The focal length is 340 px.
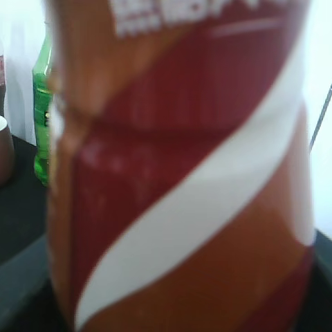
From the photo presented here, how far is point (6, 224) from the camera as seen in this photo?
0.384m

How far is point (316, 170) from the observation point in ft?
1.268

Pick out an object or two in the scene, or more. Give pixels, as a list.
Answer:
- bottle [184,174]

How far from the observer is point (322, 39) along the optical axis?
333 mm

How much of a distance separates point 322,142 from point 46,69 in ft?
1.052

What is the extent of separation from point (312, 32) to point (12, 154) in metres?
0.385

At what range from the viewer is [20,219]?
39.3 centimetres

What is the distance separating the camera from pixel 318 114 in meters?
0.361

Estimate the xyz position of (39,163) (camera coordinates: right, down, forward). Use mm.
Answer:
(-164, -4, 455)

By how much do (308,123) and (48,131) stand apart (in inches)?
11.96

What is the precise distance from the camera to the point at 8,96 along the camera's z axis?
561 mm

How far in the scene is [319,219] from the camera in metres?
0.408

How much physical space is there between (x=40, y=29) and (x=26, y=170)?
194 mm

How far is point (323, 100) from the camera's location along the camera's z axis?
13.95 inches

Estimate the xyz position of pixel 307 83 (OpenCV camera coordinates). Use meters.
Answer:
(0.151, -0.088, 0.354)
